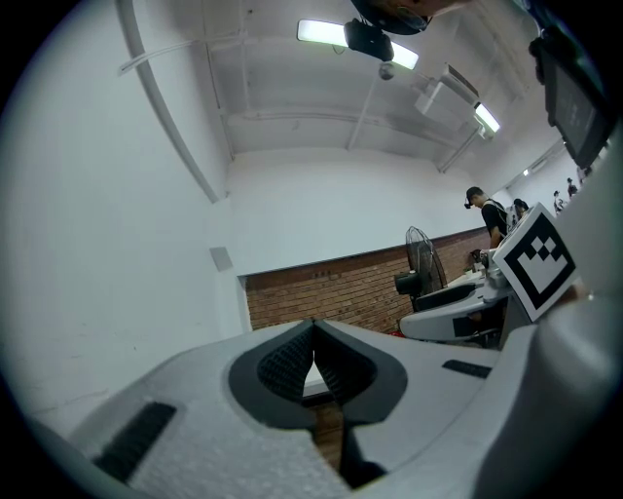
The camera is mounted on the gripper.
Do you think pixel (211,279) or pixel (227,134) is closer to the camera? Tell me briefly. Pixel (211,279) is closer to the camera.
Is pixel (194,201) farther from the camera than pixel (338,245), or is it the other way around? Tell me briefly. Pixel (338,245) is further.
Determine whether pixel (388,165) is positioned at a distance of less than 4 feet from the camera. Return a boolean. false
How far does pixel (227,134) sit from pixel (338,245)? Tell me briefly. Looks like 6.4 feet.
